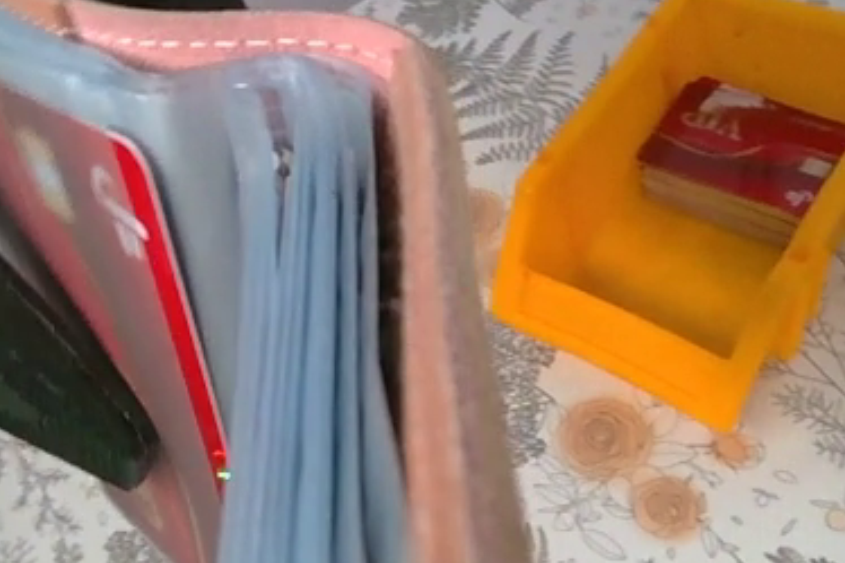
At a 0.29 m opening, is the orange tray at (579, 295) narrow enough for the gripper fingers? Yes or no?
Yes.
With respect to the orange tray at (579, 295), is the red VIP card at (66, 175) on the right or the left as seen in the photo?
left
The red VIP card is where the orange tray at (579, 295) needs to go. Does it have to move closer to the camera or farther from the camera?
closer
